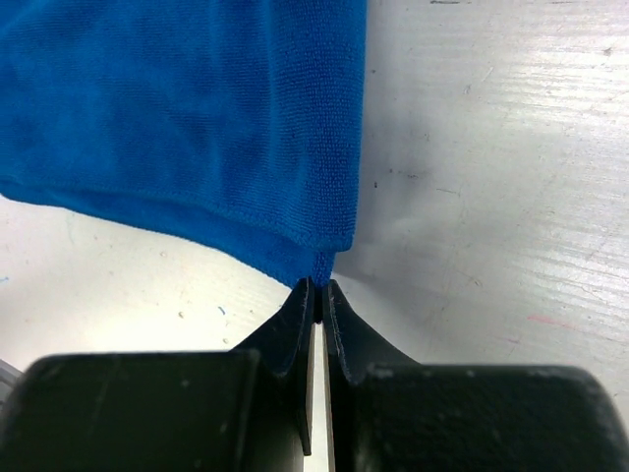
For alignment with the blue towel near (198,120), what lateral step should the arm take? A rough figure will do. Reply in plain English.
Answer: For the blue towel near (198,120): 5cm left.
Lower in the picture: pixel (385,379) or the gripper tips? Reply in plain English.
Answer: In the picture, pixel (385,379) appears lower than the gripper tips.
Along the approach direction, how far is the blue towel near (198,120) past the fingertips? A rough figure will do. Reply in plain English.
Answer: The blue towel near (198,120): 7cm.
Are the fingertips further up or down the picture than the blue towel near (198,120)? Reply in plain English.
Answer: The fingertips are further down in the picture.
